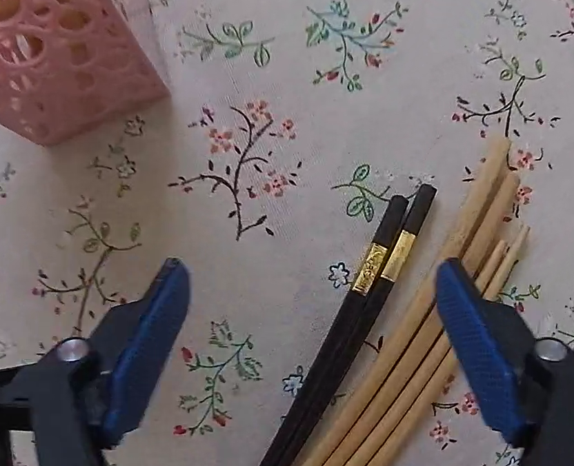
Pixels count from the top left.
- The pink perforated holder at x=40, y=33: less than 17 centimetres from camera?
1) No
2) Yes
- 2)
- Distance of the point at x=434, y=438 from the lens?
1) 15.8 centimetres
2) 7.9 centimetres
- 1)
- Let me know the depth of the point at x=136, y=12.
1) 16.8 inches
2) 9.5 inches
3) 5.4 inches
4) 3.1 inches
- 3)
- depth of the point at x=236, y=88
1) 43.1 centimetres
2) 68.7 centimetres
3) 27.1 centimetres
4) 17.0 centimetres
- 4)
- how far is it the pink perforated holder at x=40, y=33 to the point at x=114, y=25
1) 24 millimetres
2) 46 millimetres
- 1)
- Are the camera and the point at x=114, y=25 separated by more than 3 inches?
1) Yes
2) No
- 1)
